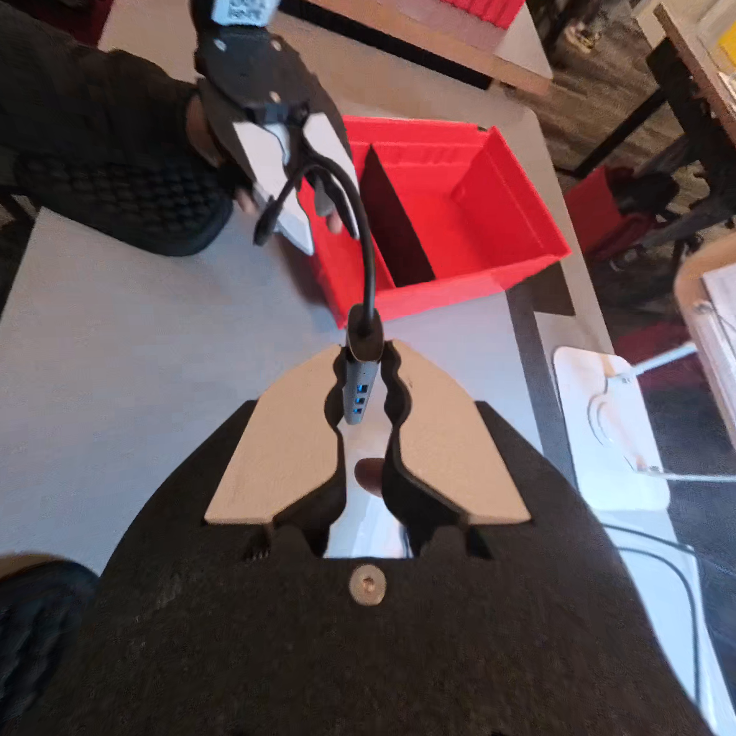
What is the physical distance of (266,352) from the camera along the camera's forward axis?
12.89 inches

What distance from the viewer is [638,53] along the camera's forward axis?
3.42 m

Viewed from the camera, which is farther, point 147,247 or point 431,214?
point 431,214

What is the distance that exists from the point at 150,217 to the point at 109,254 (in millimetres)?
54

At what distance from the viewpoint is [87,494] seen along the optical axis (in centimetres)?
24.5

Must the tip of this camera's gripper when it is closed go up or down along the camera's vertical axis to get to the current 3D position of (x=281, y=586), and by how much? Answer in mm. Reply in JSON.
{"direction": "down", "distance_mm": 43}

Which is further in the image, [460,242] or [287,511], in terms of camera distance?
[460,242]

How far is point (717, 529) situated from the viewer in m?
1.38

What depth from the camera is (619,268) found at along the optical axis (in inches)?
74.02

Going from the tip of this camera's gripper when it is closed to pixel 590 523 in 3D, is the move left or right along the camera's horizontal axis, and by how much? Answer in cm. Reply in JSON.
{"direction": "right", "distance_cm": 4.5}

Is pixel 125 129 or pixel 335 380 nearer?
pixel 335 380

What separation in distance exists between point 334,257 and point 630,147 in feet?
11.56

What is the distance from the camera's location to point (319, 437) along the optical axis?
8.2 cm

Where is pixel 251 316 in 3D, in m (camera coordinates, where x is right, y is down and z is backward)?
(-0.127, -0.056, -0.335)

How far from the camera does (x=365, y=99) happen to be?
1.688 ft

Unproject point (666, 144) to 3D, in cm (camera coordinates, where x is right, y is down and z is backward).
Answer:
(268.6, -201.6, -278.3)

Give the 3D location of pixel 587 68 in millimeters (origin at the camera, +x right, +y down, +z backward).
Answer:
(2011, -2743, -2824)

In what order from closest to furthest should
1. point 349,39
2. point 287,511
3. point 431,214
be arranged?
point 287,511
point 431,214
point 349,39

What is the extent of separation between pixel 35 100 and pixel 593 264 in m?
2.30

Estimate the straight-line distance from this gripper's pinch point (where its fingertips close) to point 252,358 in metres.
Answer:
0.21

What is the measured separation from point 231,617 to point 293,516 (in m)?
0.02

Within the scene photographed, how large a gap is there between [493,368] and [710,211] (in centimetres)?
202.0

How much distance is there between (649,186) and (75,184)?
236.7 cm

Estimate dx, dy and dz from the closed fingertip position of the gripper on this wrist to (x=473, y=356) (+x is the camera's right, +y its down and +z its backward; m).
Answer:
(0.142, -0.007, -0.268)

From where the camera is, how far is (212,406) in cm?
29.4

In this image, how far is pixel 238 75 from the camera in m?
0.21

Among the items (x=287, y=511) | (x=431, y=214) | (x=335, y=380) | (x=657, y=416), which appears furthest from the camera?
(x=657, y=416)
